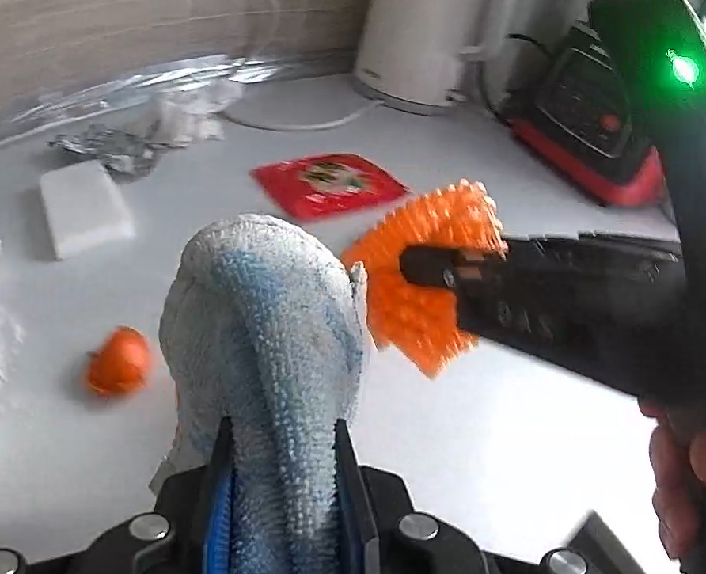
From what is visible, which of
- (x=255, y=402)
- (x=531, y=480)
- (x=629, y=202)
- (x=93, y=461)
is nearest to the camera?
(x=255, y=402)

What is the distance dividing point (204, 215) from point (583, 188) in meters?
0.460

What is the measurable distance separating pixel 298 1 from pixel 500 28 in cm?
25.6

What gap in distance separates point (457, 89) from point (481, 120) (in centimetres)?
6.7

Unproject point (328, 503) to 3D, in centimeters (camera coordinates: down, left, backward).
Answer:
(4.1, 0.4, -8.6)

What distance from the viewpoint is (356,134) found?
520 mm

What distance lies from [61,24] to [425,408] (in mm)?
488

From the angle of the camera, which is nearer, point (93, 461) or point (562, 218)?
point (93, 461)

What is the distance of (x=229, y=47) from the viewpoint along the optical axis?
0.538 metres

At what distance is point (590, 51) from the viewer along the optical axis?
48.8cm

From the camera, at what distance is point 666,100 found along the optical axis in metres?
0.089

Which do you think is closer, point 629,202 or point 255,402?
point 255,402

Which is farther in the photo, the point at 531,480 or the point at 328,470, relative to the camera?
the point at 531,480

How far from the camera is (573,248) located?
0.192 metres

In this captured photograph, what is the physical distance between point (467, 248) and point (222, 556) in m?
0.152

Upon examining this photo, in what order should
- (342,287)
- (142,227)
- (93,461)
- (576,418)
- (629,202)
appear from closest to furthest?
1. (342,287)
2. (93,461)
3. (576,418)
4. (142,227)
5. (629,202)

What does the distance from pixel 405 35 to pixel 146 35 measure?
0.300 metres

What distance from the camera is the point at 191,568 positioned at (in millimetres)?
65

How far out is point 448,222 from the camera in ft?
0.736

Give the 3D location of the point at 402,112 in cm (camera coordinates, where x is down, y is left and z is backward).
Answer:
(-22.1, -6.7, -59.3)

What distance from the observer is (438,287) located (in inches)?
7.82

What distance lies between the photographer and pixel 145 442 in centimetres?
23.2

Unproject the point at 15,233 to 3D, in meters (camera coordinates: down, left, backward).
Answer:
(-0.048, 0.266, -0.319)
